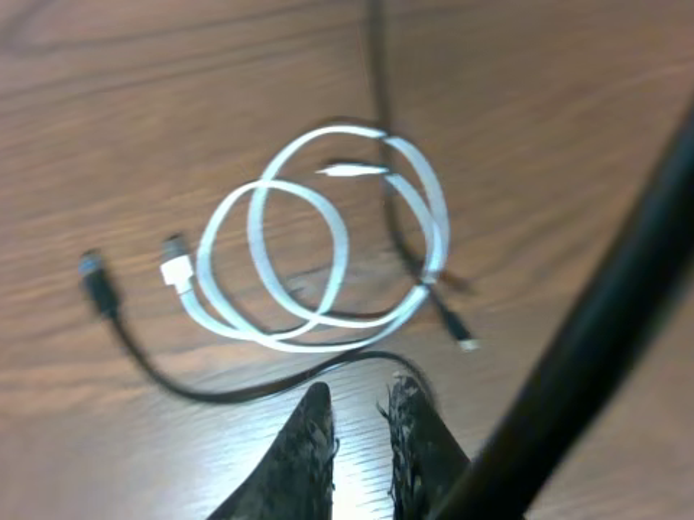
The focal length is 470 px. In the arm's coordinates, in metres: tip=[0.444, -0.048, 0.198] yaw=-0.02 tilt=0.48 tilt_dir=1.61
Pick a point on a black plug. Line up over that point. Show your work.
Black plug: pixel (97, 283)
Spot straight below the gripper: (361, 329)
Error right in the picture ~ -0.172 m
Error up in the picture ~ 0.027 m
Picture right, in the arm's axes = (cos(yaw), sin(yaw)) = (cos(-0.02), sin(-0.02)) = (1.000, -0.020)
Picture up, in the arm's axes = (-sin(yaw), cos(yaw)) = (0.020, 1.000)
Move = error right * picture right + error up * picture up = -0.172 * (1.000, -0.020) + 0.027 * (0.020, 1.000) = (-0.171, 0.030) m
New position = tip + move = (0.444, -0.048) + (-0.171, 0.030) = (0.273, -0.018) m
Length of the move = sqrt((-0.171)**2 + 0.030**2) = 0.174 m
Lined up before moving (within 0.02 m)? 0.174 >= 0.02, so no
